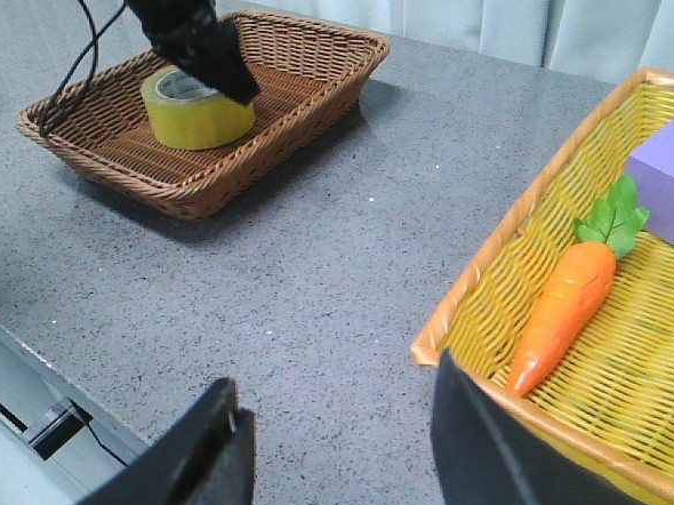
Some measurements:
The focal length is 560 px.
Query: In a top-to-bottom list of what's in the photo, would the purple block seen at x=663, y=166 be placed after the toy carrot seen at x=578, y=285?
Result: no
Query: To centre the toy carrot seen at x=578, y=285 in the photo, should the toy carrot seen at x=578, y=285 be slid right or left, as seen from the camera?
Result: left
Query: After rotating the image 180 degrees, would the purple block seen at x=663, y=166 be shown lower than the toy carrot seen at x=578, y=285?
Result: yes
